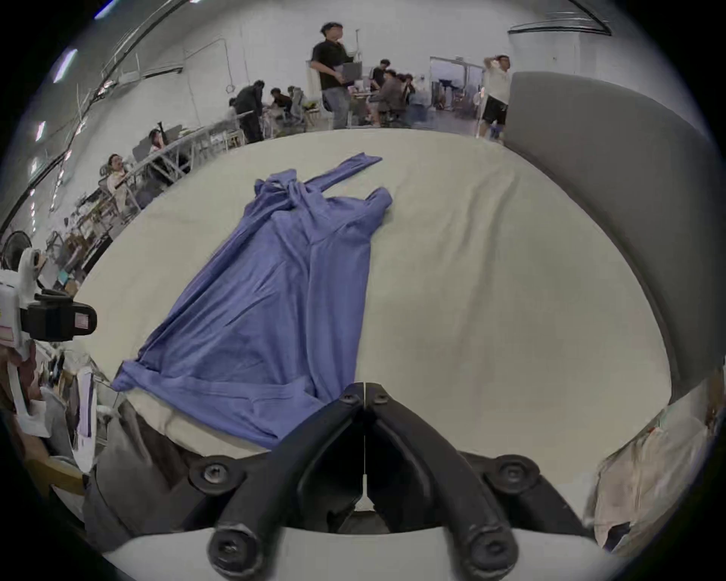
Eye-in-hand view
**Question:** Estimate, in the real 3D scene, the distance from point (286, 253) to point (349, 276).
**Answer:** about 4.2in

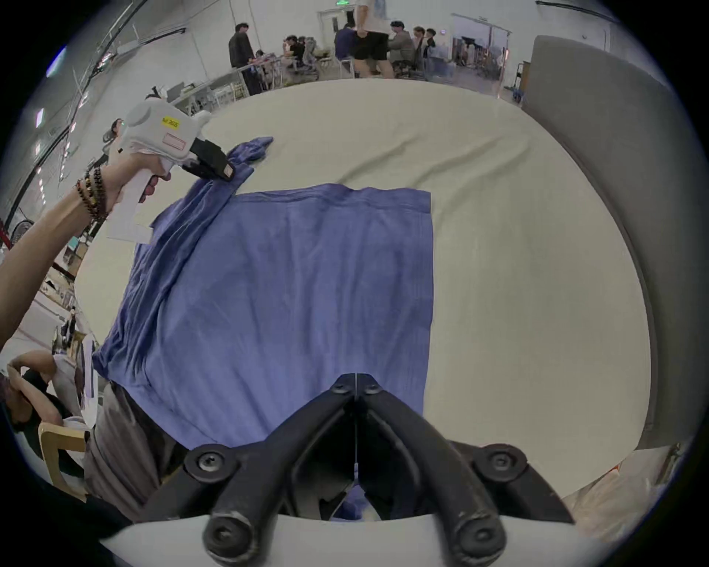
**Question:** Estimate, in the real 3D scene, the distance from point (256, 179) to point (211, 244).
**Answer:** about 6.1in

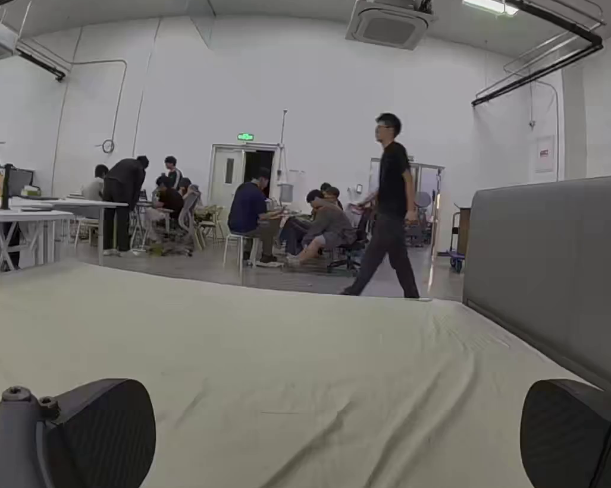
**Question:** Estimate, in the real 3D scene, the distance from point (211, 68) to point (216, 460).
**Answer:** about 315.7in

